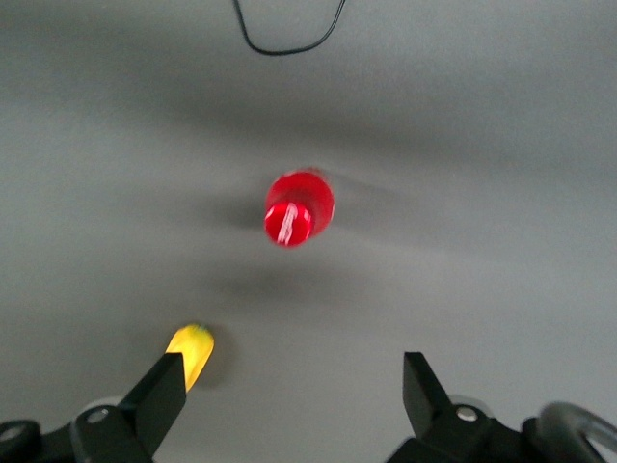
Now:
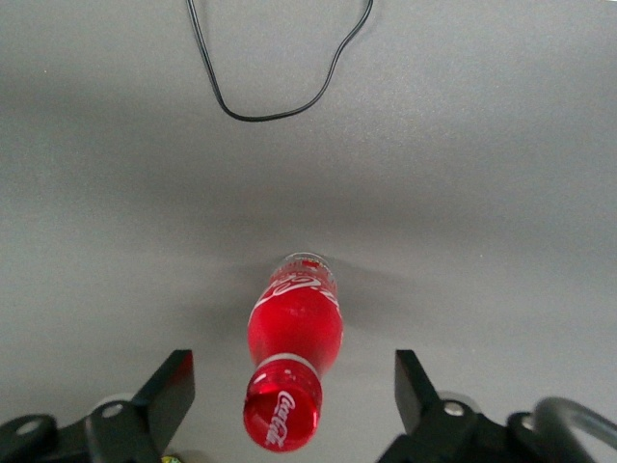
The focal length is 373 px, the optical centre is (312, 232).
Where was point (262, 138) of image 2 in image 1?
[279, 69]
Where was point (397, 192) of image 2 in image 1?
[388, 119]
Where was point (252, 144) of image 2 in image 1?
[270, 74]
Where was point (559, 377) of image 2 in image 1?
[511, 279]
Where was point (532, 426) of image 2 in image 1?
on the gripper
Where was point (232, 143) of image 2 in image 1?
[255, 73]
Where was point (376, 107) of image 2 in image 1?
[374, 46]
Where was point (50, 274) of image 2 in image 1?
[104, 177]
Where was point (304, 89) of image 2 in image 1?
[315, 29]
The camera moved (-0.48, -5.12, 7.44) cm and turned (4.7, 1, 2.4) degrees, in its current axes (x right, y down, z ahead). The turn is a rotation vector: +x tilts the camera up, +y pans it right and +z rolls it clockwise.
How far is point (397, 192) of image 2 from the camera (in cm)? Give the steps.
Same point in image 1: (388, 119)
Lens distortion: small
Corrected for the turn = (388, 119) rotated by (-4.7, -1, -2.4) degrees = (376, 149)
Parallax in y = 149 − 192 = -43 px
Pixels from centre = 149 − 232 = -83 px
Depth = (focal length × move down − pixels from centre × move ahead) ÷ parallax = (373 × (-5.12) − (-83) × 7.44) ÷ (-43) = (-1909.76 − (-617.52)) ÷ (-43) = -1292.24 ÷ (-43) = 30.1 cm
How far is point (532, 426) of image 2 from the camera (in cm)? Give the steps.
Same point in image 1: it moves with the camera, so can't triangulate
Depth by eye ≈ 8.8 cm
